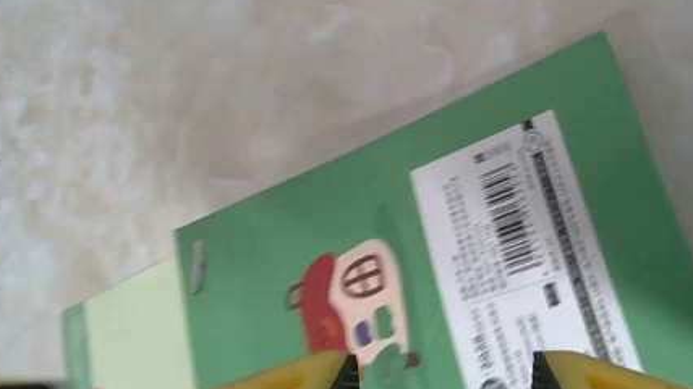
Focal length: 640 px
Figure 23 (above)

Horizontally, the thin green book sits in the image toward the right.
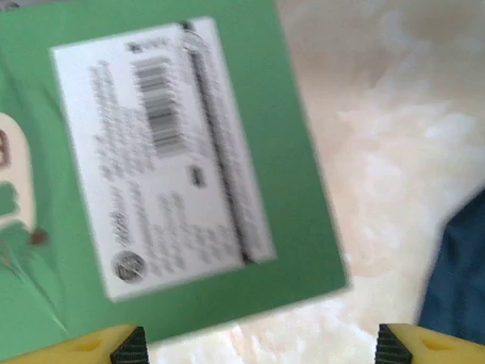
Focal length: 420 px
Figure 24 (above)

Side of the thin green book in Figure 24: left.
